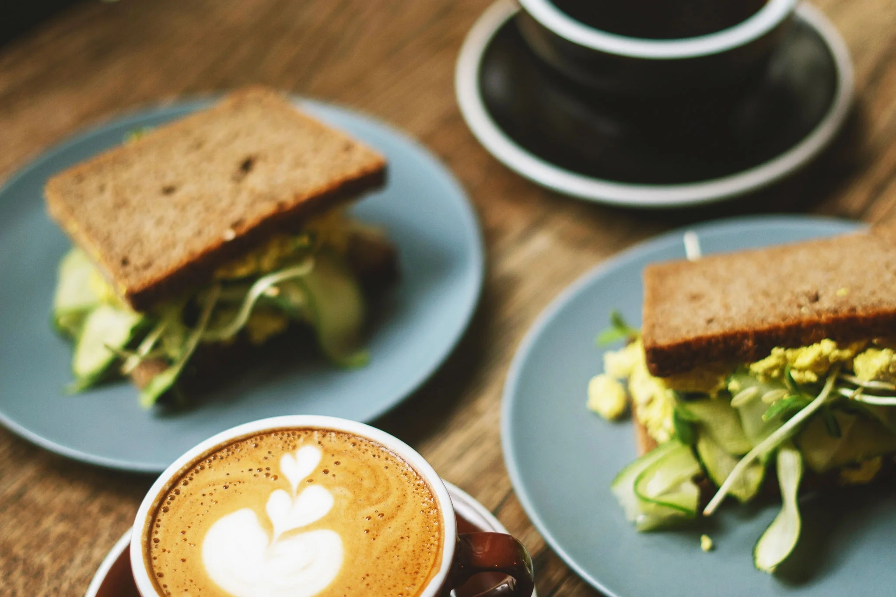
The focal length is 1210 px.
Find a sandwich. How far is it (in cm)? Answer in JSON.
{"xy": [217, 242], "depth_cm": 43.5}
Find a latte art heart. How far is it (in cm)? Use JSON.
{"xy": [297, 508], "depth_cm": 33.6}
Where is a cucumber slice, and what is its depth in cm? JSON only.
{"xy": [787, 515], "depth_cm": 36.6}
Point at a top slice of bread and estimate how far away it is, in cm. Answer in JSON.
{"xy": [206, 191], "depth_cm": 45.5}
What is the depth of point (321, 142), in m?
0.475
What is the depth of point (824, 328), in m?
0.373
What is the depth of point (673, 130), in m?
0.463
